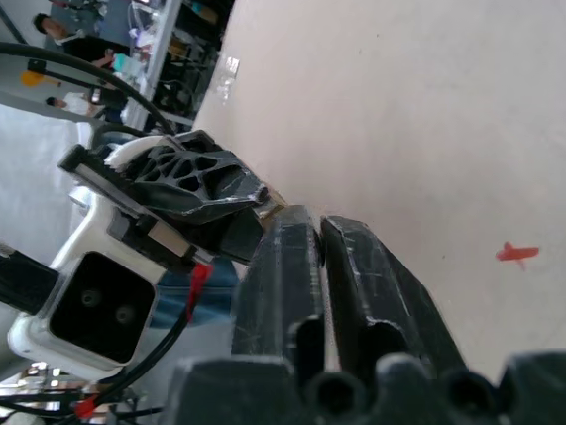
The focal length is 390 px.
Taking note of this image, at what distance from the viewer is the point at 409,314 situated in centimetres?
6.4

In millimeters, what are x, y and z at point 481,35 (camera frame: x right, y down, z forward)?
(109, -98, 212)

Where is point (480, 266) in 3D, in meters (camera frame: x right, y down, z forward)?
(0.096, 0.026, 0.190)

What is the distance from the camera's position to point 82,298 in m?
0.15

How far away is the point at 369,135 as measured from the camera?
27.6cm

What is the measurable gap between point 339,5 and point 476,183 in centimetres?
24.3

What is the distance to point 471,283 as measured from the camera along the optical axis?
0.630ft

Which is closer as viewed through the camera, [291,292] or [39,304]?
[291,292]

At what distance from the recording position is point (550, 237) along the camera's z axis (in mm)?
165

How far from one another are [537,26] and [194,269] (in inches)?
7.77

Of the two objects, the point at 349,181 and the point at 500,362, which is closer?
the point at 500,362

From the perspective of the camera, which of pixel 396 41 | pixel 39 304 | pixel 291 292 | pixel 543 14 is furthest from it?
pixel 396 41

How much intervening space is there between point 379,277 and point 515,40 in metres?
0.19

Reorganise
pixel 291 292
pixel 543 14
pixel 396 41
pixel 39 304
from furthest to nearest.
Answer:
pixel 396 41 > pixel 543 14 > pixel 39 304 > pixel 291 292

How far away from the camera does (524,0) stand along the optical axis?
0.19m

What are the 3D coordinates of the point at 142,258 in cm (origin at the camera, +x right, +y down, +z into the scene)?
(-6.1, 2.0, 17.3)

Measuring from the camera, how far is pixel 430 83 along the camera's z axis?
0.24 metres

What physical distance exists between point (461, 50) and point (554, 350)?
16.3 cm

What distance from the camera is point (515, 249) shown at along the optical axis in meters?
0.18

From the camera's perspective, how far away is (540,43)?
181 mm

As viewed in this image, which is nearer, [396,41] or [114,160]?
[114,160]

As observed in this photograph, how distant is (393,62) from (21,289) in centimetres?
25.2

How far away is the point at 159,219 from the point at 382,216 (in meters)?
0.15
